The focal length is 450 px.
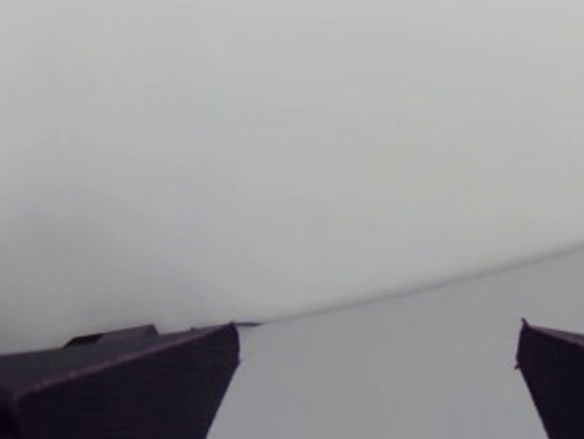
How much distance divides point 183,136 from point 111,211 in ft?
0.716

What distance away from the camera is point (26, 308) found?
0.954 metres

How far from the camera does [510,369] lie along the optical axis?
17.07 inches

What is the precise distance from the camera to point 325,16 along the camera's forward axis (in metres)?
0.628

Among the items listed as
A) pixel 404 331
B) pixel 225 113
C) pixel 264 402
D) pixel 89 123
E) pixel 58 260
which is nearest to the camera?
pixel 264 402

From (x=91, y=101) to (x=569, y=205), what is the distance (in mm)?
859

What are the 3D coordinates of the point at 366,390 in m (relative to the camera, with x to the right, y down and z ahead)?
(0.083, 0.204, 0.498)

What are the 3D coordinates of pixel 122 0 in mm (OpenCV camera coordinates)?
(-318, -381, 691)

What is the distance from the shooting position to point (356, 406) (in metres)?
0.476

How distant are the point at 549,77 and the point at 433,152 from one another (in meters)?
0.221

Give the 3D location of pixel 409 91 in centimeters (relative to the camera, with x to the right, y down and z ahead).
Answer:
(17.2, -19.3, 63.1)

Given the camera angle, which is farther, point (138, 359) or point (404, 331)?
point (404, 331)

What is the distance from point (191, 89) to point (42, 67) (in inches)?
14.16

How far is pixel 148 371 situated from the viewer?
7.2cm

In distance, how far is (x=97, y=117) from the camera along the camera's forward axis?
30.04 inches

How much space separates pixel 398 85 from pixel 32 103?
2.363ft

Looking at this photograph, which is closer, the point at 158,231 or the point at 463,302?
the point at 463,302

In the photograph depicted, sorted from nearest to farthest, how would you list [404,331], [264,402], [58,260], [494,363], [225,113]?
[494,363] < [264,402] < [404,331] < [225,113] < [58,260]

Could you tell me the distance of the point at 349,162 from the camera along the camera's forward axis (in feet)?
2.244

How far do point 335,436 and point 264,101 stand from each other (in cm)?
49.3

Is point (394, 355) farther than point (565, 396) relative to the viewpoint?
Yes

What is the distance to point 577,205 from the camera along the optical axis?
61.5 centimetres

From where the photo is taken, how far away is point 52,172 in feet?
2.695
